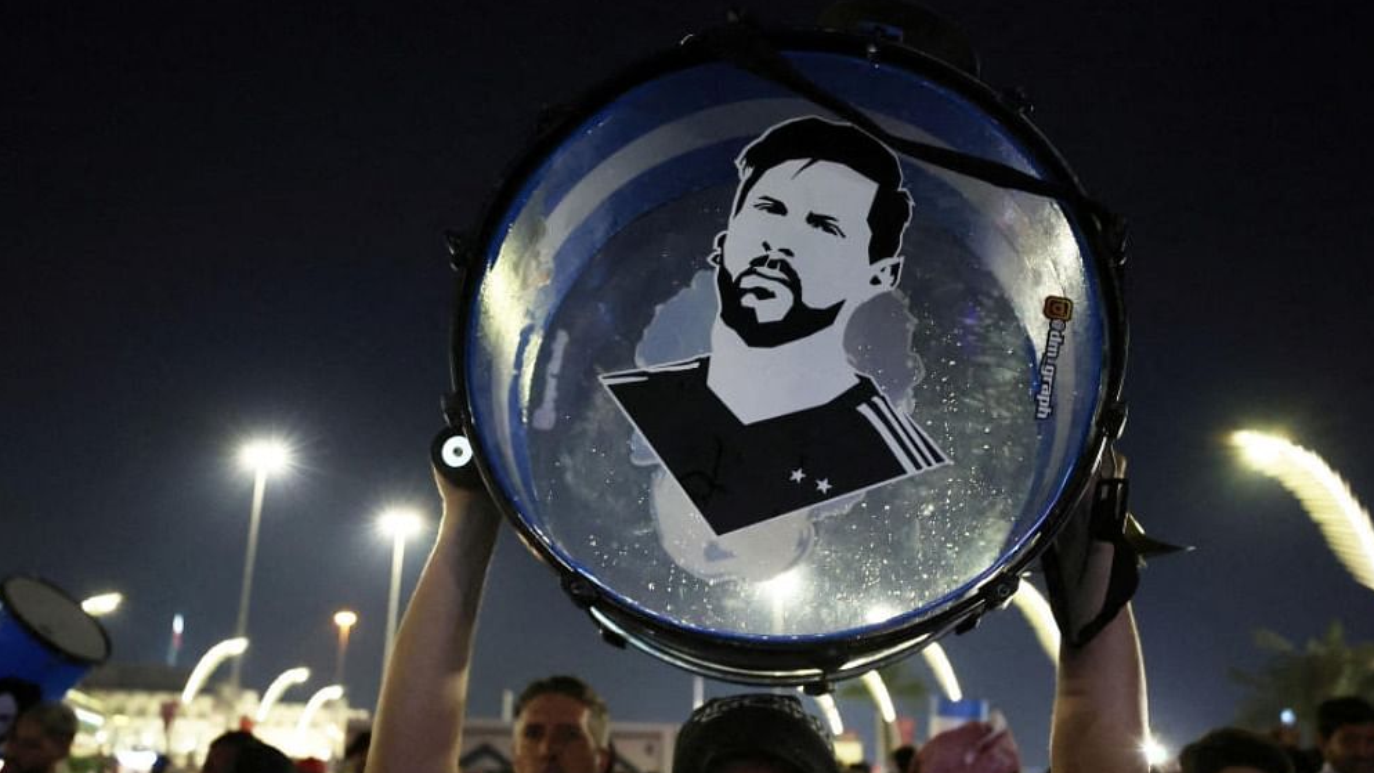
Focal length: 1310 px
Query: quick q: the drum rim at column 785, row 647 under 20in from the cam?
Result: no
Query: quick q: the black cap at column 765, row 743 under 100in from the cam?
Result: yes
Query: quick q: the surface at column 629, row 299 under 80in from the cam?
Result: yes
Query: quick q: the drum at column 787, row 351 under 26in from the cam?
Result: no
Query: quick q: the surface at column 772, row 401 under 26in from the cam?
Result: no
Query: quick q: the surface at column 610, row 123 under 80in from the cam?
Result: yes
